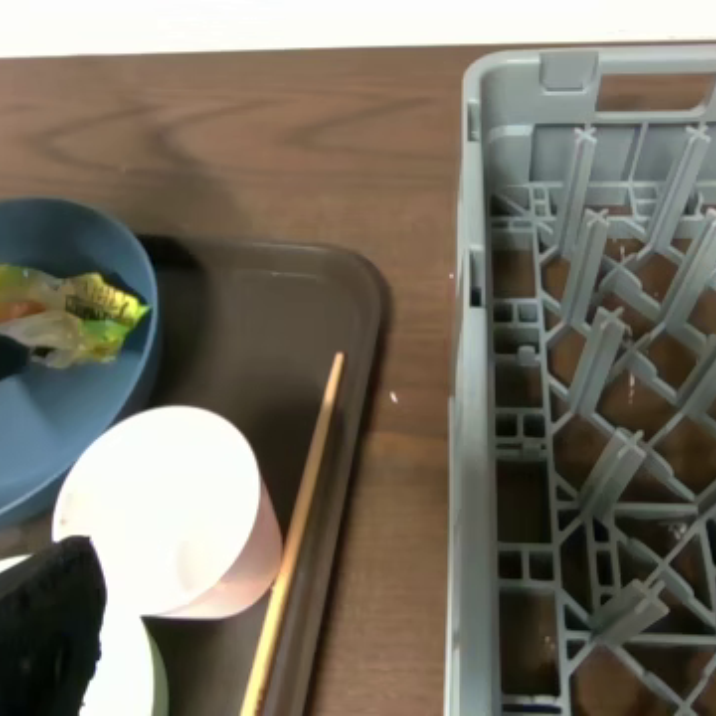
<question>Suppose the picture were reflected as in a mirror. Where would the gripper sit relative to the chopstick near (273, 627), left or right?</question>
<answer>left</answer>
<question>Splitting the photo into two halves along a vertical line through the gripper, is the chopstick near (273, 627) missing from the left or right part?</question>
<answer>right</answer>
